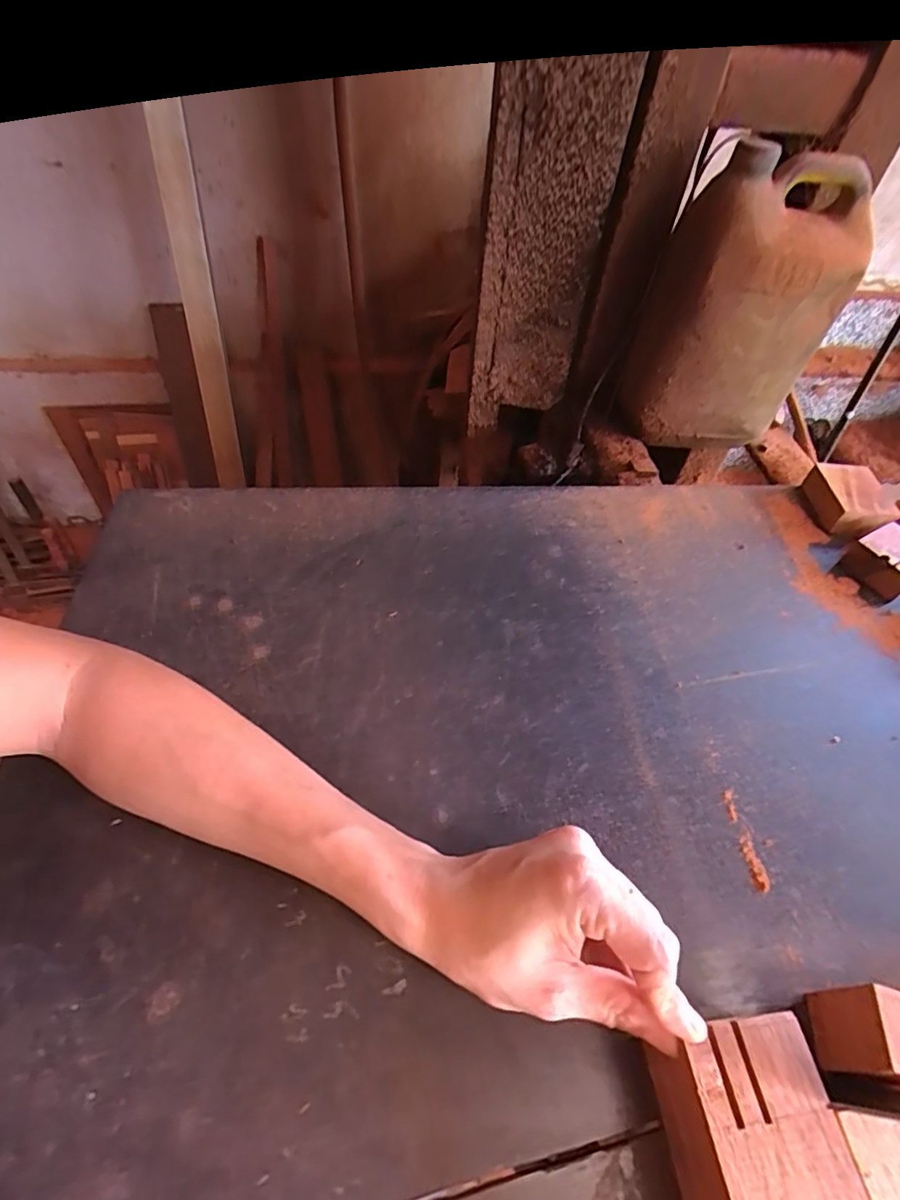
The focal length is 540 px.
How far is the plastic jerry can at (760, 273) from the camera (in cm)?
59.9
